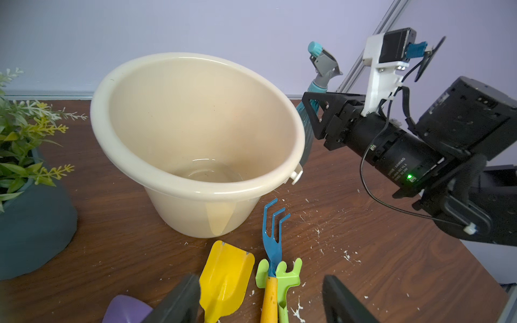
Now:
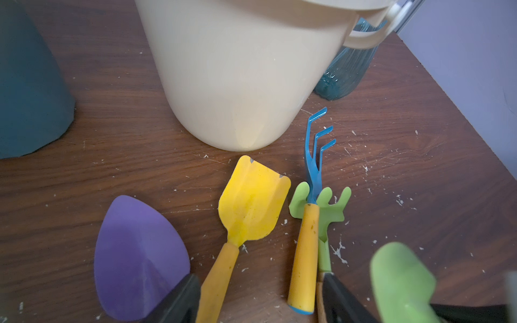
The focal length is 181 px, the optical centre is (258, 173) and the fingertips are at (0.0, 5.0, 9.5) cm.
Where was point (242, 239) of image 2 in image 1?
[216, 317]
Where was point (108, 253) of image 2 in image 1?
out of view
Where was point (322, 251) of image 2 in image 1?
[282, 316]
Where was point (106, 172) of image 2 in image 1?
[103, 272]
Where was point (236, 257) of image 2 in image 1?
out of view
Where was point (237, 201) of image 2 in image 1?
[212, 282]
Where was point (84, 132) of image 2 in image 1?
[85, 238]
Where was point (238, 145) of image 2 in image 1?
[212, 234]
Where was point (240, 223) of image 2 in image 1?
[215, 300]
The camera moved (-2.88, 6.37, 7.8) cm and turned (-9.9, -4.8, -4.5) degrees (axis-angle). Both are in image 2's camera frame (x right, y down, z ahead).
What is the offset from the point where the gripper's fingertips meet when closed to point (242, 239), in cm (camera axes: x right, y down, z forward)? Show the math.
Same point in image 1: (216, 317)
Lens distortion: small, but non-square pixels can throw off triangulation
Depth by eye: about 19.2 cm
Right of the camera: about -1.7 cm
Down from the camera: about 6.6 cm
Offset = (right, down, depth) - fingertips = (-1.7, 6.6, 19.2) - (0.0, 5.0, 9.5) = (-1.7, 1.6, 9.7) cm
Is that point where the fingertips would close? no
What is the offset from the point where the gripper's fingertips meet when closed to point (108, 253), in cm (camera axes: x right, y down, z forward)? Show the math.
Same point in image 1: out of view, so can't triangulate
Depth by eye: about 16.0 cm
Right of the camera: about -13.3 cm
Down from the camera: about 6.6 cm
Offset = (right, down, depth) - fingertips = (-13.3, 6.6, 16.0) - (0.0, 5.0, 9.5) = (-13.3, 1.6, 6.5) cm
Is that point where the fingertips would close? no
